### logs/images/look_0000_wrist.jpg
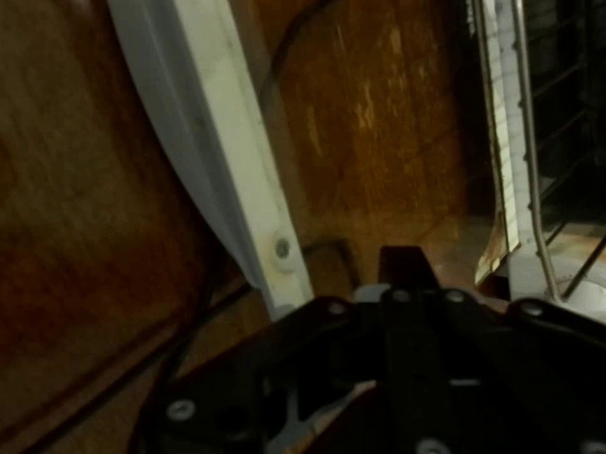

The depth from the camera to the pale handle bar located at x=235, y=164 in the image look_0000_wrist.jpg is 0.12 m.
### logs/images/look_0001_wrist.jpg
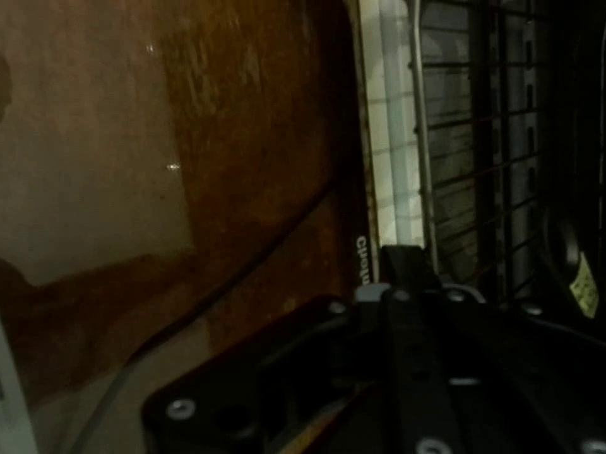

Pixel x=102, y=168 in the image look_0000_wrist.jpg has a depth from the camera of 0.14 m.
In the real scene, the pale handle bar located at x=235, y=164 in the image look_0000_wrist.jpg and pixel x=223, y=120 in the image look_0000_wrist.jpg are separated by 0.01 m, point to point.
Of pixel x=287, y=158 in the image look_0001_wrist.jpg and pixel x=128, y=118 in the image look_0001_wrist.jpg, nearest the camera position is pixel x=128, y=118 in the image look_0001_wrist.jpg.
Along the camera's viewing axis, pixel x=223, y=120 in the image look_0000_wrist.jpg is 0.12 m out.
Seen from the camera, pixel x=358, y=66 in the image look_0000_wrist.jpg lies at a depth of 0.21 m.
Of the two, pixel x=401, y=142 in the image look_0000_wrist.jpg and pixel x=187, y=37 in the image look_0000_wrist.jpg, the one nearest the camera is pixel x=187, y=37 in the image look_0000_wrist.jpg.
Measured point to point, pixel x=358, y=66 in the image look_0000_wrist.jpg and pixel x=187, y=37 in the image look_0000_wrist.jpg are 0.11 m apart.
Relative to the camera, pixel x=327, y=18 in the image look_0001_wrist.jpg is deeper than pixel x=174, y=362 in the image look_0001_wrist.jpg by 0.04 m.
